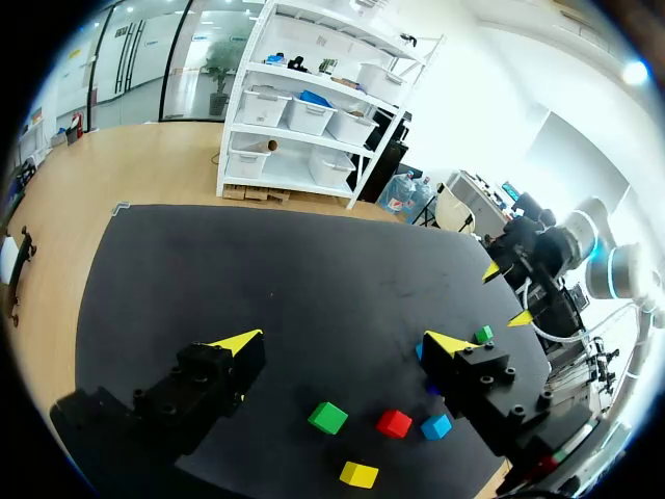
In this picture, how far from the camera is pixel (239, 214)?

Roughly 0.38 m.

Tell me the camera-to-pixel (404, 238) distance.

Roughly 0.56 m.

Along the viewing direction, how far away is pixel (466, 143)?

Roughly 2.42 m.

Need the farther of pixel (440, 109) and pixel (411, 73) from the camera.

Pixel (440, 109).

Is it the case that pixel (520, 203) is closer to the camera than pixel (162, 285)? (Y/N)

N.

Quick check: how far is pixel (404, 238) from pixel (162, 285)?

Roughly 0.53 m.

